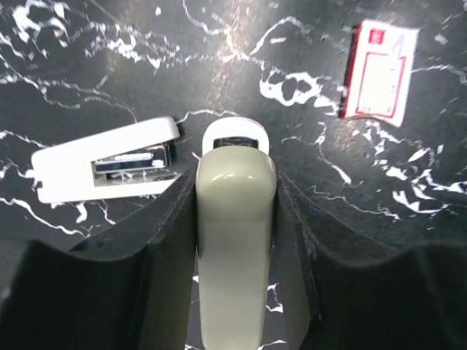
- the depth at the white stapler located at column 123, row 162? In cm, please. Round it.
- About 24 cm.
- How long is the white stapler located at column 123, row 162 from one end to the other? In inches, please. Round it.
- Around 4 in, longest side.
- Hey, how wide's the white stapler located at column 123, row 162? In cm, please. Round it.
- Around 4 cm, I'd say.
